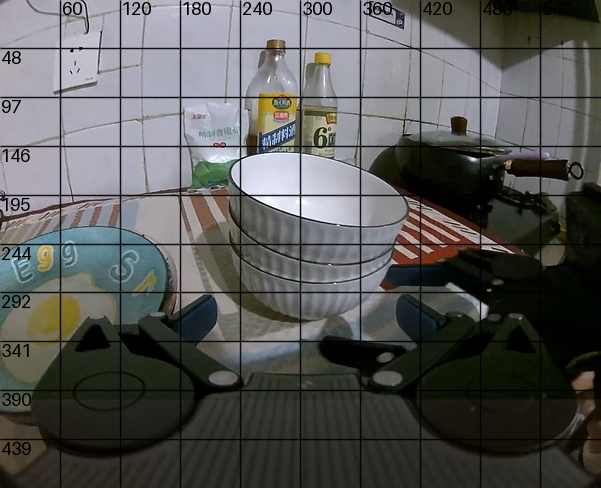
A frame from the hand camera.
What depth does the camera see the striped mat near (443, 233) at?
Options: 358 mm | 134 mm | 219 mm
358 mm

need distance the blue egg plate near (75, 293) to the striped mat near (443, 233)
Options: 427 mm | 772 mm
427 mm

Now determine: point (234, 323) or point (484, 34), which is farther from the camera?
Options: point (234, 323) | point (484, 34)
point (484, 34)

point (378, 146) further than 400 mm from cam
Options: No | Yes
Yes

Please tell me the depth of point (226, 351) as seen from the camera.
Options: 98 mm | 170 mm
170 mm

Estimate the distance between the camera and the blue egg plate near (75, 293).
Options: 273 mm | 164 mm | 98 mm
164 mm

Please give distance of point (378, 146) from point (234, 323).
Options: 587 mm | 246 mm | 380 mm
587 mm

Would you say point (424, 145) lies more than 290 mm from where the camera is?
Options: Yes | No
Yes

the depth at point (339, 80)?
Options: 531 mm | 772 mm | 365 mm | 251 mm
531 mm

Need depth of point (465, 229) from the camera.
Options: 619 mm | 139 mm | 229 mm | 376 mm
376 mm

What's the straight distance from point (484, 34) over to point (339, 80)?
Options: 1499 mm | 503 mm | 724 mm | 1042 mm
724 mm

